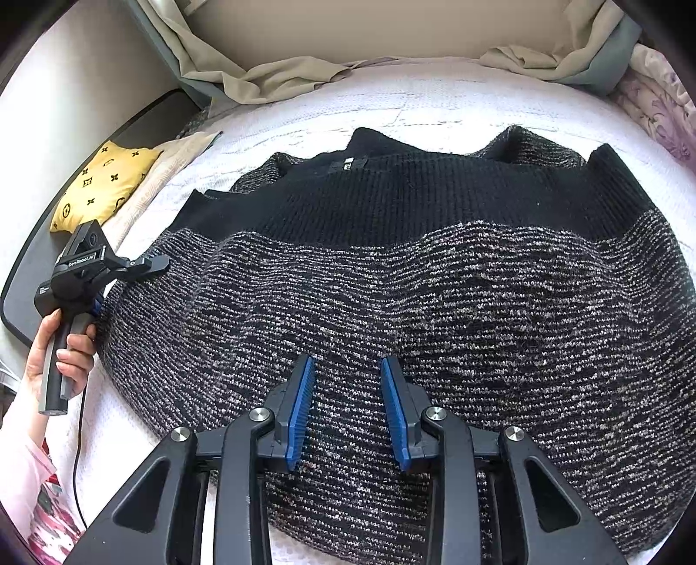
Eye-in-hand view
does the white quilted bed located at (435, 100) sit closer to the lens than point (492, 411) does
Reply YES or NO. NO
